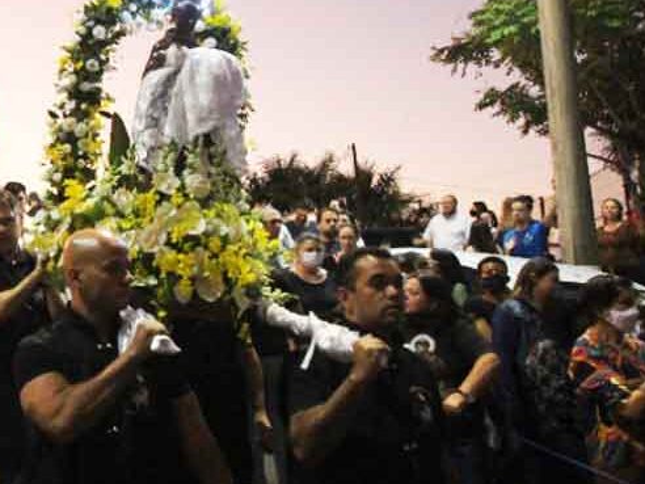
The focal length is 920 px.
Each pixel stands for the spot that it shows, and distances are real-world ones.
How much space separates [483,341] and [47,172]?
2.65m

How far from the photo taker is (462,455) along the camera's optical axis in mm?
5649

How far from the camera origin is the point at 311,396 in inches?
148

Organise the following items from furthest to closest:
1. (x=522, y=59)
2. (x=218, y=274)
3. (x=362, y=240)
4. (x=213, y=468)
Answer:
(x=522, y=59)
(x=362, y=240)
(x=218, y=274)
(x=213, y=468)

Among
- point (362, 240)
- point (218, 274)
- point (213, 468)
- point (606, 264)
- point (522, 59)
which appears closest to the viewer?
point (213, 468)

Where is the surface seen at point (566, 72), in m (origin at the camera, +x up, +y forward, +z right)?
(2.32, 12.78, 3.35)

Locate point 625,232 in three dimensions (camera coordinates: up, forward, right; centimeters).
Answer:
(10, 1048, 340)

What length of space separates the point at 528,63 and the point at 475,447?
25601mm

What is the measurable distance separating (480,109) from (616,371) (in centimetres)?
2885

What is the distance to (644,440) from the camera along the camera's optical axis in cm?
513

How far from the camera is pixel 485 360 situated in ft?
16.9

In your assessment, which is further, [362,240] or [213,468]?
[362,240]

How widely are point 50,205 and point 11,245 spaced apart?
1.58 feet

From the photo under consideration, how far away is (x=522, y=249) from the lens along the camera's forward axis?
450 inches

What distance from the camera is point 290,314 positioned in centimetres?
439

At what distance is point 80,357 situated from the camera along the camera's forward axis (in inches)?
121

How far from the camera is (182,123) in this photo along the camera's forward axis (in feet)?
15.1

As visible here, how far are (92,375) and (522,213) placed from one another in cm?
920

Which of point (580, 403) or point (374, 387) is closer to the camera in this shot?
point (374, 387)

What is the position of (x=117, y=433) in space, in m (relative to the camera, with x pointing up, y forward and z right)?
(-0.63, 3.00, -0.67)

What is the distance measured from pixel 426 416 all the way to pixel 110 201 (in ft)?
5.94

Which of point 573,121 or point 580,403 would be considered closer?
point 580,403

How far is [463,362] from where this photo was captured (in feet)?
17.6
